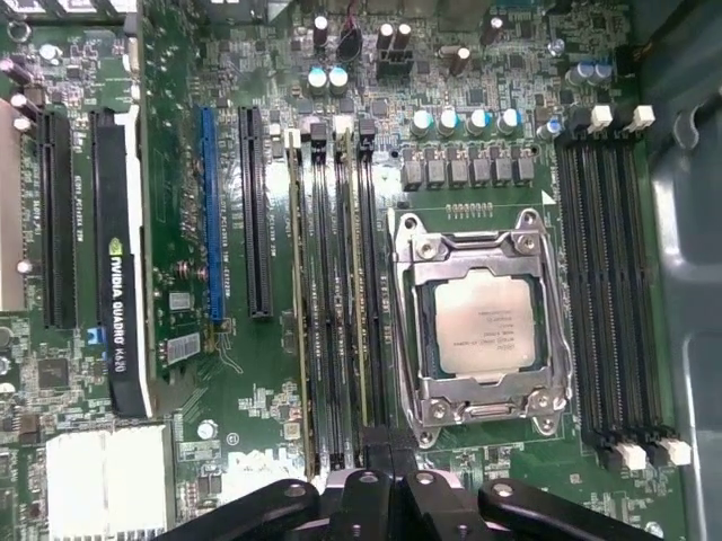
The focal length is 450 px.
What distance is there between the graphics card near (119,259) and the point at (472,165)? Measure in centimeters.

I'd say 14.7 centimeters.

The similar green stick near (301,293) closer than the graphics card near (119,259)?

No

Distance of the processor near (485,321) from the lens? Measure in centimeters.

19.4 centimeters, roughly.

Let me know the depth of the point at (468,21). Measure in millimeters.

It's about 201 millimeters away.

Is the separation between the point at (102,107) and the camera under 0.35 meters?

Yes

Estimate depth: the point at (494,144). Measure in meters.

Somewhere near 0.206 meters.

